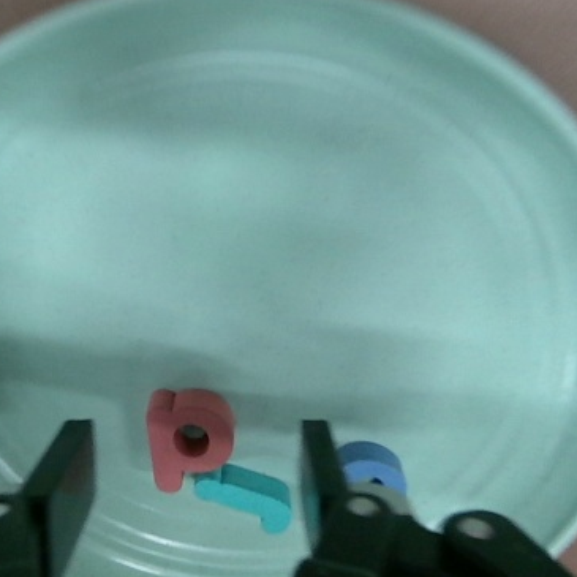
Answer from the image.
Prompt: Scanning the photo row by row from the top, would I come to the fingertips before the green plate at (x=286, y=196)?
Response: nope

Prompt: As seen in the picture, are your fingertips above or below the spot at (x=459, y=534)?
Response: above

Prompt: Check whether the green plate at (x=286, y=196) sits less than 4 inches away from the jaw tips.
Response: yep

